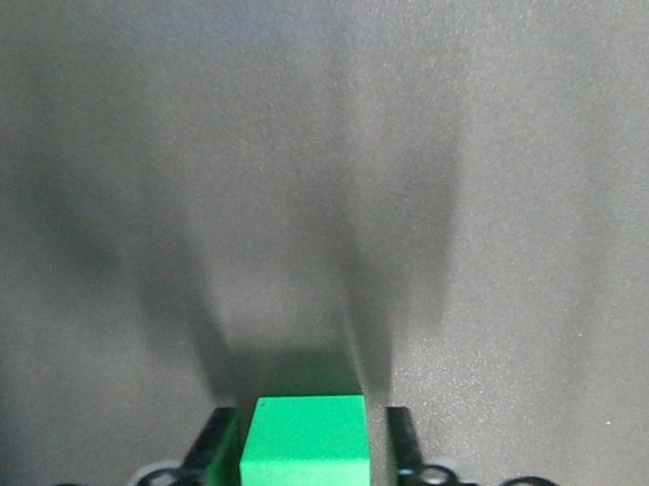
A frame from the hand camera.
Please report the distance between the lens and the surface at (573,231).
0.154 m.
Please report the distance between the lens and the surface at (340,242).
0.156 m.
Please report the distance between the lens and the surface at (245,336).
0.164 m.
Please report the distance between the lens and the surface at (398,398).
0.168 m.
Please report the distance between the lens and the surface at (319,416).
0.155 m.
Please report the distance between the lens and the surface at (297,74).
0.145 m.
